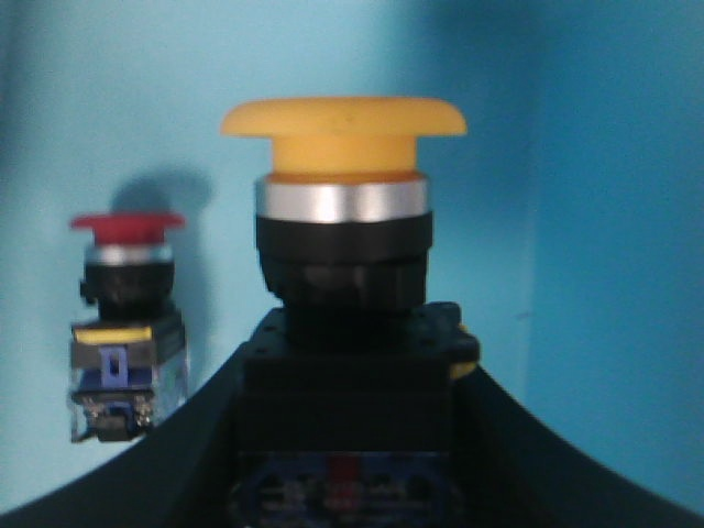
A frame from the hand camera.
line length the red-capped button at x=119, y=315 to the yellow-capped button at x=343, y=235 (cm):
13.2
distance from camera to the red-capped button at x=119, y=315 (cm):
19.0
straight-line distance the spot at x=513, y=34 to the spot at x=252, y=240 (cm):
14.0
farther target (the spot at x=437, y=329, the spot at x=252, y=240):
spot at x=252, y=240
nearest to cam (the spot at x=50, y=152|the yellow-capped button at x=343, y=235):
yellow-capped button at x=343, y=235
